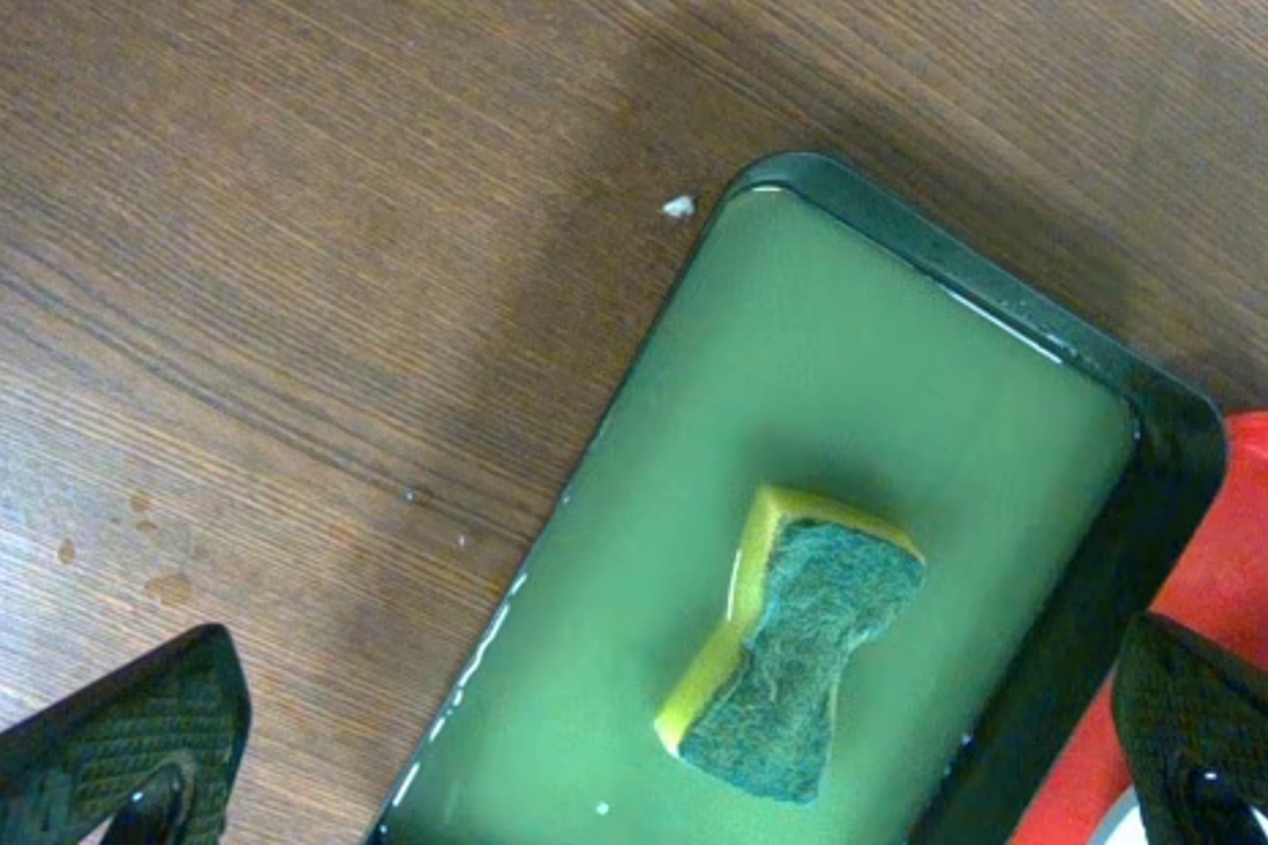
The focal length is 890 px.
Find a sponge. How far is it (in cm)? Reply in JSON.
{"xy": [827, 568], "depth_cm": 27.9}
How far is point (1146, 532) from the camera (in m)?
0.30
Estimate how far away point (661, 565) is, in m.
0.29
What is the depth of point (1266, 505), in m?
0.33
